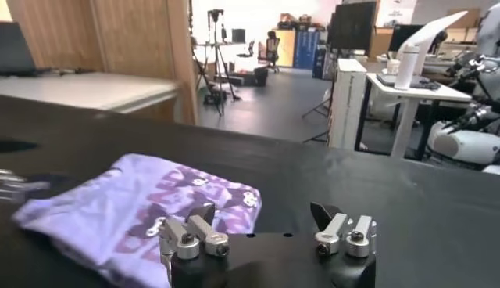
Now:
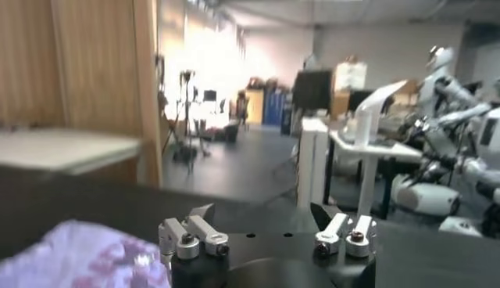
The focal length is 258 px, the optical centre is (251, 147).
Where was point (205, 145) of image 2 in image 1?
[234, 89]
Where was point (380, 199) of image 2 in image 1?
[416, 145]
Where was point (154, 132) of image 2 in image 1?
[188, 75]
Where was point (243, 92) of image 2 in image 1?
[273, 32]
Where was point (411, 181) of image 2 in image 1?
[452, 127]
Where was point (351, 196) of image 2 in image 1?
[385, 141]
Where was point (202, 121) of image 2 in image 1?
[231, 64]
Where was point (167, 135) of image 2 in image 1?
[198, 78]
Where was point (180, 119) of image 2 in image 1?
[209, 62]
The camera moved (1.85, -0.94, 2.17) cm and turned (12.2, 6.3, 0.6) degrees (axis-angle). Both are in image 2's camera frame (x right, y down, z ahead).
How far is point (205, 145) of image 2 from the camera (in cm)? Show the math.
In image 1: (234, 89)
Lens distortion: small
Corrected for the turn = (234, 89) rotated by (-12.2, -6.3, -0.6) degrees = (206, 145)
Parallax in x = 206 - 205 = 1 px, too small to triangulate
Estimated depth ≈ 489.2 cm
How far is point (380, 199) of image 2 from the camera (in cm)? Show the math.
In image 1: (416, 145)
Lens distortion: small
Corrected for the turn = (416, 145) rotated by (-12.2, -6.3, -0.6) degrees = (381, 198)
Parallax in x = 381 - 380 = 1 px, too small to triangulate
Estimated depth ≈ 264.8 cm
